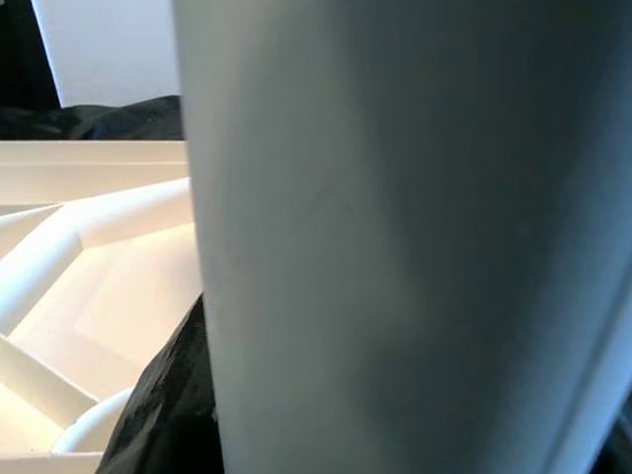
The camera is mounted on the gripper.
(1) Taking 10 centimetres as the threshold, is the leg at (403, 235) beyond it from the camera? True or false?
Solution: false
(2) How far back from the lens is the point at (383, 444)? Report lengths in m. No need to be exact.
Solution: roughly 0.06 metres
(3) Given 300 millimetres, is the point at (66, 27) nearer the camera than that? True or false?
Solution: false
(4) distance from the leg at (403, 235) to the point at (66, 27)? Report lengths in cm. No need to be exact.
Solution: roughly 71 centimetres
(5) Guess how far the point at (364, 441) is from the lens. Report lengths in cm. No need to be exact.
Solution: roughly 6 centimetres
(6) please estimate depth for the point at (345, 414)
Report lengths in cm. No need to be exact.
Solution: roughly 6 centimetres
